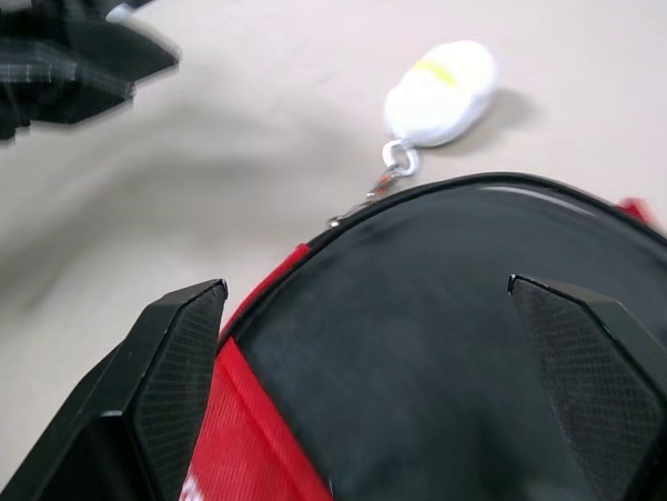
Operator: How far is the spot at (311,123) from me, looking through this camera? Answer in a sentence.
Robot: The spot at (311,123) lies at roughly 297 mm from the camera.
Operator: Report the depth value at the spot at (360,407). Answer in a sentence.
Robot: The photo places the spot at (360,407) at a depth of 161 mm.
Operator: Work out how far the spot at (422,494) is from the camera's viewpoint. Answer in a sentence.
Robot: The distance between the lens and the spot at (422,494) is 138 mm.
